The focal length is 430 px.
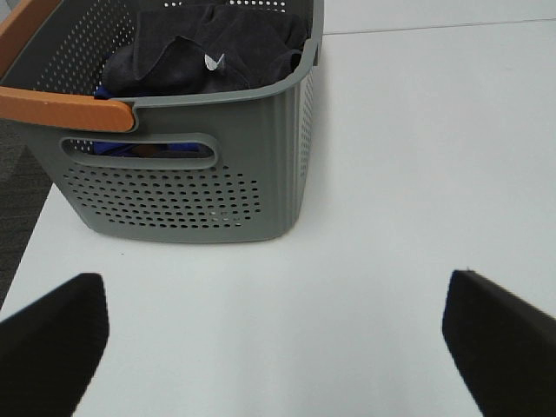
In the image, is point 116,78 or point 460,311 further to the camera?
point 116,78

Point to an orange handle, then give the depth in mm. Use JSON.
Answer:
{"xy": [65, 109], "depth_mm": 294}

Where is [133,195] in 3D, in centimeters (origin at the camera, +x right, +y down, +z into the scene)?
(-12.6, 0.6, 38.0)

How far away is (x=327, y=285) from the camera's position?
0.40m

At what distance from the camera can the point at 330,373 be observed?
0.35 metres

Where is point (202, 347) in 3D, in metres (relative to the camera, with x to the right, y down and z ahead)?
(-0.063, 0.135, 0.368)

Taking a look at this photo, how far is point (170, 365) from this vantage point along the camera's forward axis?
360 mm

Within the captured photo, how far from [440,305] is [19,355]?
0.36m

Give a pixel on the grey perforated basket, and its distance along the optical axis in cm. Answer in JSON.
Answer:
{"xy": [252, 148], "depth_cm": 32.4}

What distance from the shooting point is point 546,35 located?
0.65 meters

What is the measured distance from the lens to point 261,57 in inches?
19.12

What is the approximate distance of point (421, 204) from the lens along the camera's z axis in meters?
0.46

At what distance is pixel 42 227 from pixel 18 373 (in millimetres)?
435

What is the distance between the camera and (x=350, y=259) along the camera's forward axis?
416 mm

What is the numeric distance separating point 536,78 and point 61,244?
627 millimetres

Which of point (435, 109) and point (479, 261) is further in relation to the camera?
point (435, 109)

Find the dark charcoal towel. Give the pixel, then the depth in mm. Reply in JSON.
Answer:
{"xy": [208, 48], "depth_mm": 481}

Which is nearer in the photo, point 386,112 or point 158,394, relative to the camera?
point 158,394

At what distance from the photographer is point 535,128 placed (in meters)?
0.52

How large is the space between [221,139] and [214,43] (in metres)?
0.22
